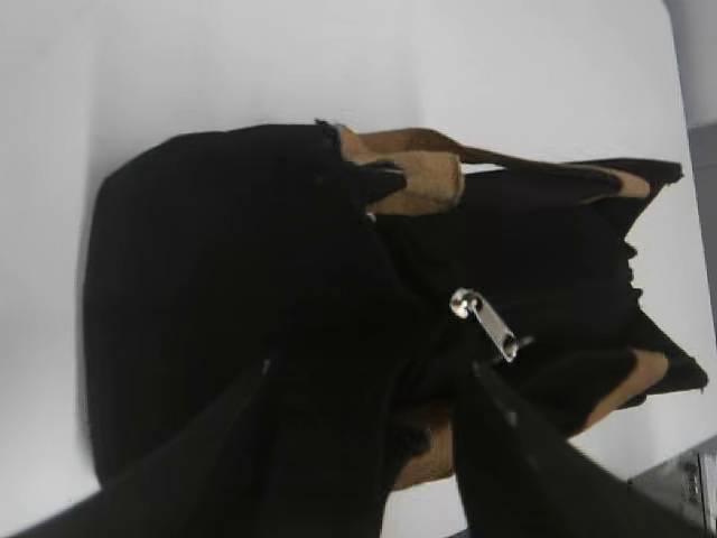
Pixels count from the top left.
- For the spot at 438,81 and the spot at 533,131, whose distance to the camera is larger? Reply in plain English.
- The spot at 533,131 sits farther back.
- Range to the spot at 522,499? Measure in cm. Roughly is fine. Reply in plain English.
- Close to 8 cm.
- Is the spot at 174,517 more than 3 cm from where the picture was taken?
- Yes
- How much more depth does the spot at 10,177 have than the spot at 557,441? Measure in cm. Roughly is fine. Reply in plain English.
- Around 11 cm, I think.
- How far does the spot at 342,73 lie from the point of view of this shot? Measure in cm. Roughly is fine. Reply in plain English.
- It's roughly 28 cm from the lens.
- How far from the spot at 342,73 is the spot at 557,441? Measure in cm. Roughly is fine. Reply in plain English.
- Looks like 24 cm.
